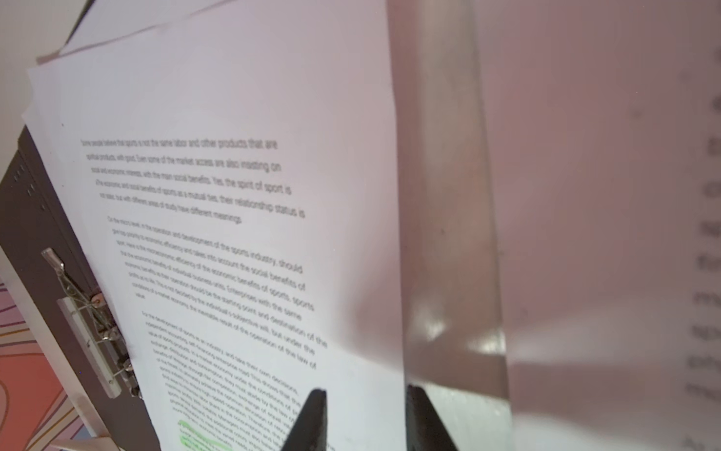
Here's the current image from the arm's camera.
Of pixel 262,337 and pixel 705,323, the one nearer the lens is pixel 705,323.
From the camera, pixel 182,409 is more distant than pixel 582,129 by 17.7 cm.
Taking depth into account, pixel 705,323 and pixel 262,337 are 13.8 cm apart.
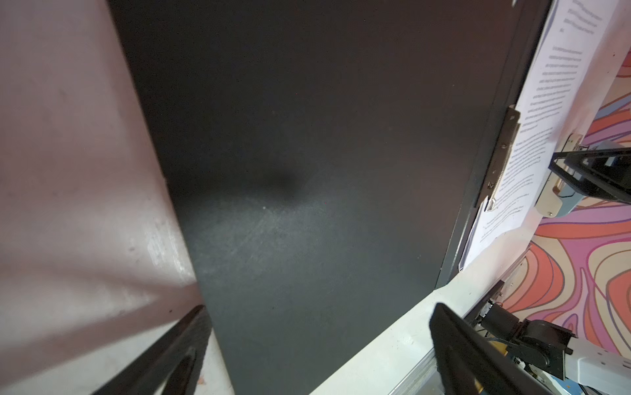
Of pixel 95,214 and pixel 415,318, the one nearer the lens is pixel 95,214.
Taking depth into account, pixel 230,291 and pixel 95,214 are 5.8 cm apart.
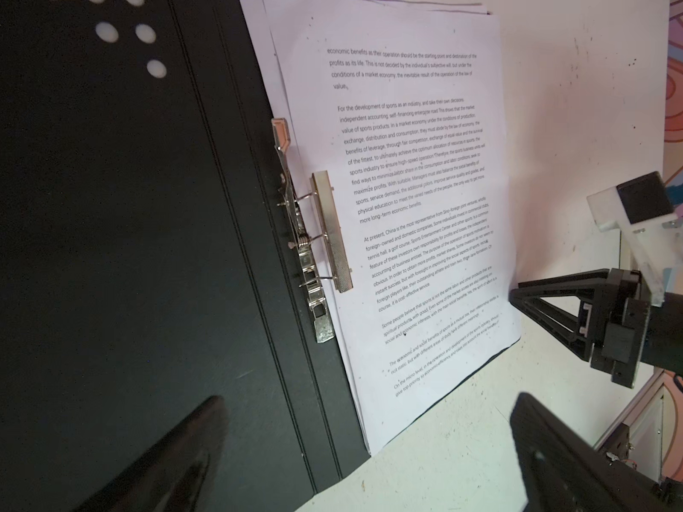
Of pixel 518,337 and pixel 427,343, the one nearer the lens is pixel 427,343.
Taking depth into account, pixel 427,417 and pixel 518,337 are 14.1 cm apart.
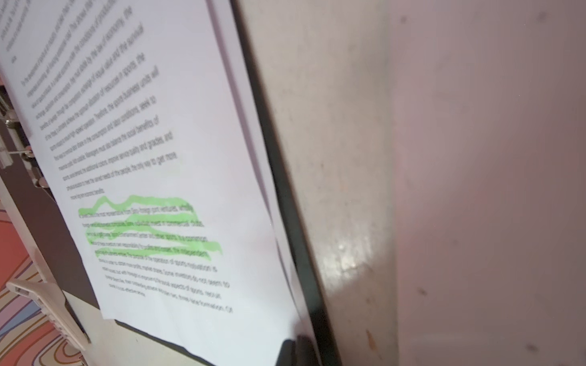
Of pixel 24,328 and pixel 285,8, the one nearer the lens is pixel 285,8.
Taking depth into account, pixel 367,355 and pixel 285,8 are 9.1 cm apart.
